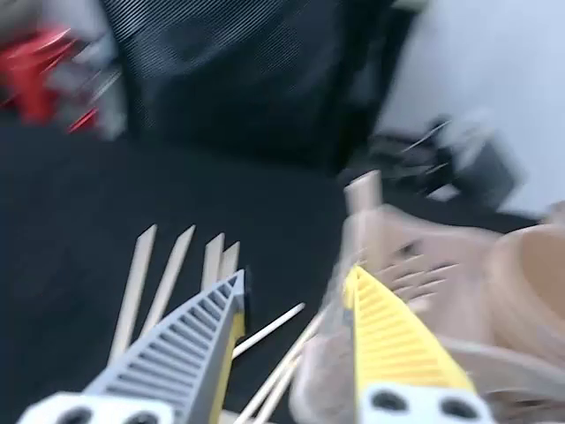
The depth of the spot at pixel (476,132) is 1538 millimeters.
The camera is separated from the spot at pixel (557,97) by 1121 millimeters.
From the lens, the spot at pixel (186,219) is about 414 millimeters away.
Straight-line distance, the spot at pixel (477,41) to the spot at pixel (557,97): 513 millimeters.
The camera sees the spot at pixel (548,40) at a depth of 1167 millimeters.
